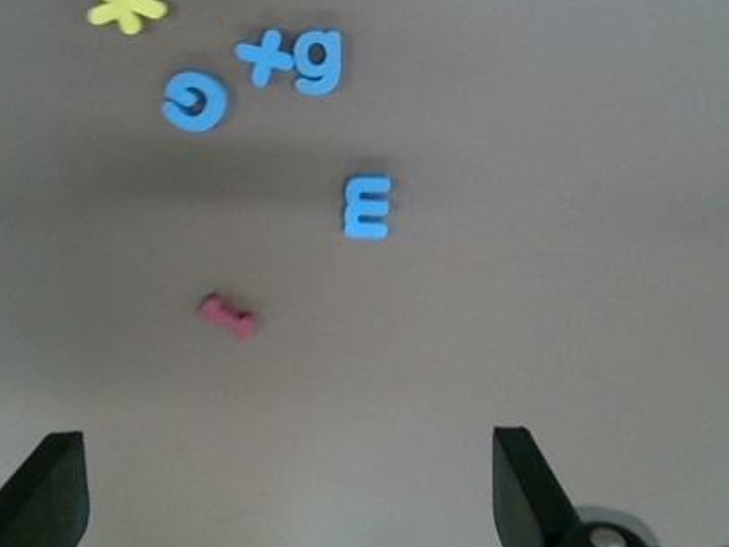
How far should the blue letter @ <197, 93> move left/right, up/down and forward/back, in the camera's frame, to reach where the blue plus @ <265, 54> is? right: 3.7 cm; up: 1.8 cm; back: 1.3 cm
Would you say the blue letter is wider than 1 cm? Answer yes or no. yes
